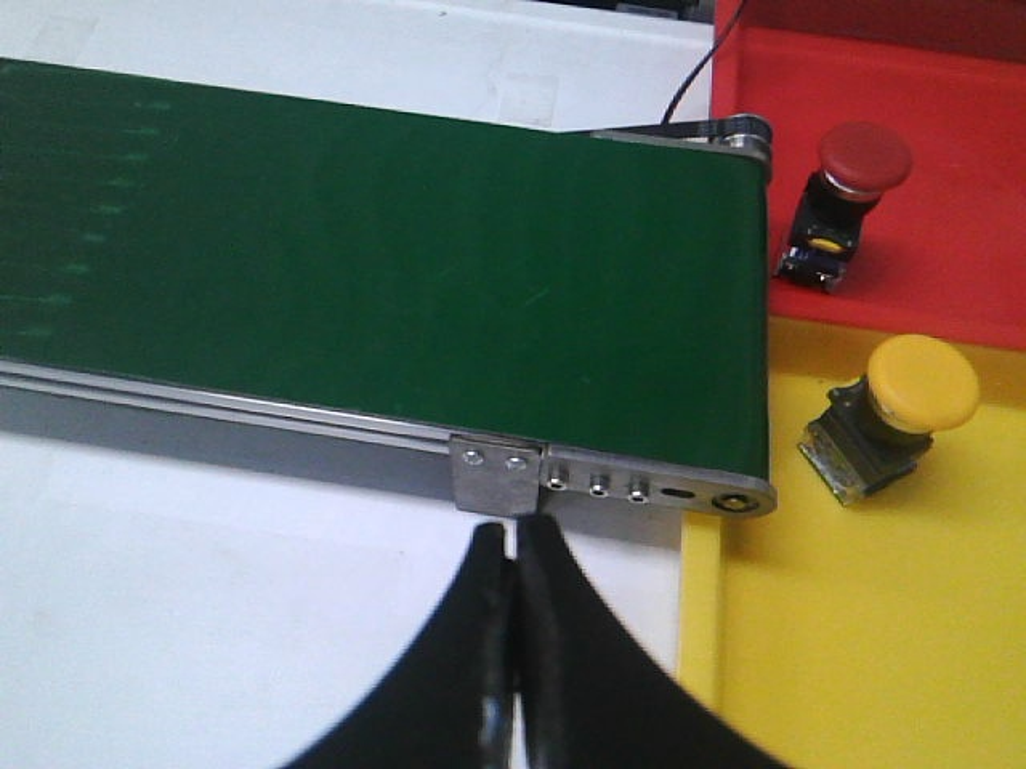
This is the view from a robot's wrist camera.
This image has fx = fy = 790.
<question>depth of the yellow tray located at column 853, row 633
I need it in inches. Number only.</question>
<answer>12.2</answer>
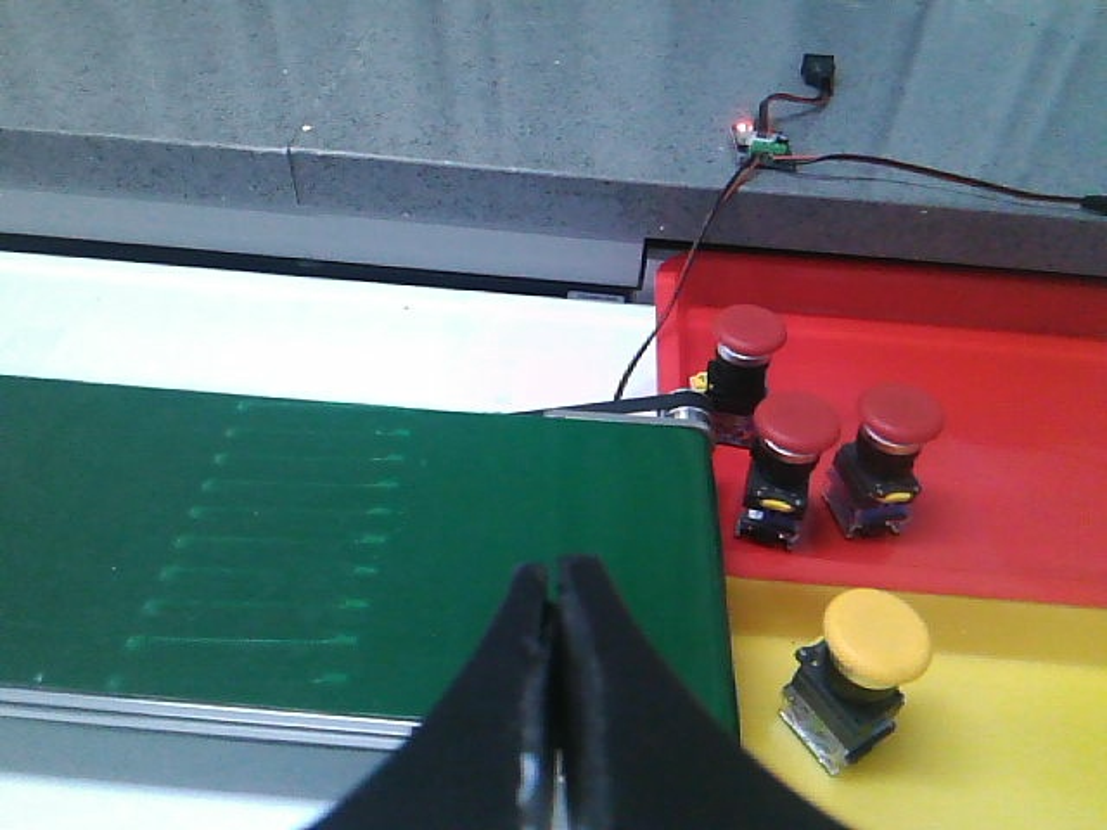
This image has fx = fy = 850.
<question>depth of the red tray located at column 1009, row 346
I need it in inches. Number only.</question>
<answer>21.7</answer>
